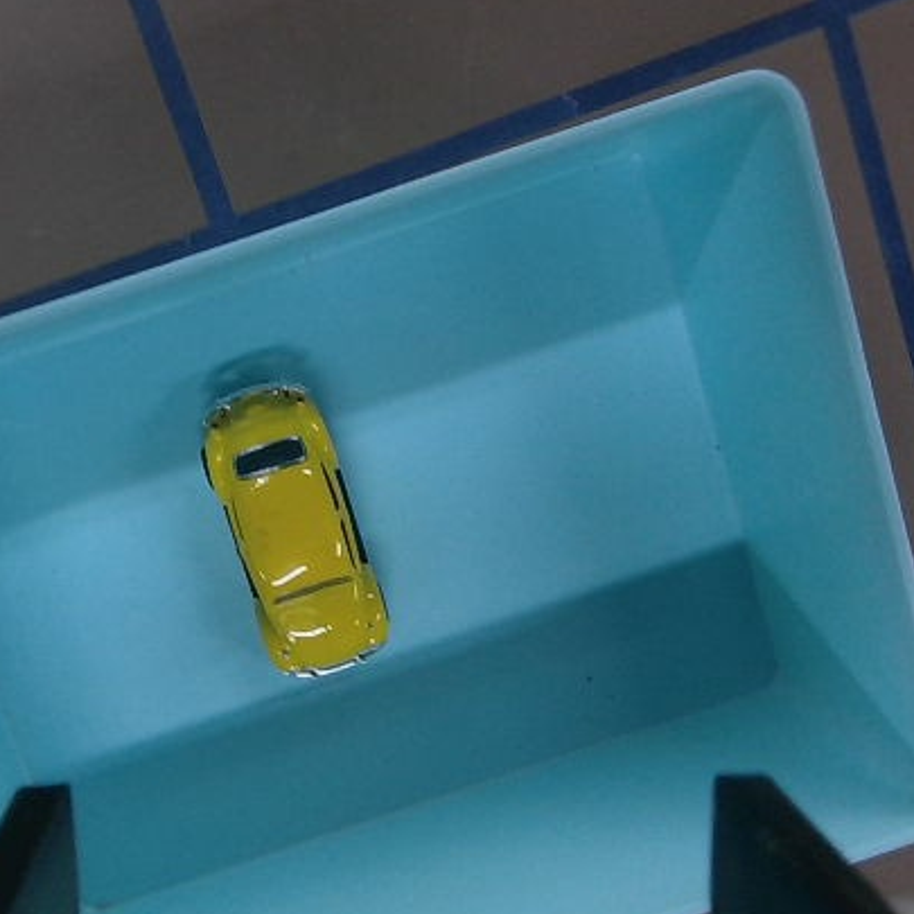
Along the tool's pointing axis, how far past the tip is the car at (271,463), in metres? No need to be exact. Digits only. 0.21
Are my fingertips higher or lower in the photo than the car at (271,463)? Lower
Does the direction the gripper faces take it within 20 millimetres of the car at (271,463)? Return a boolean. False
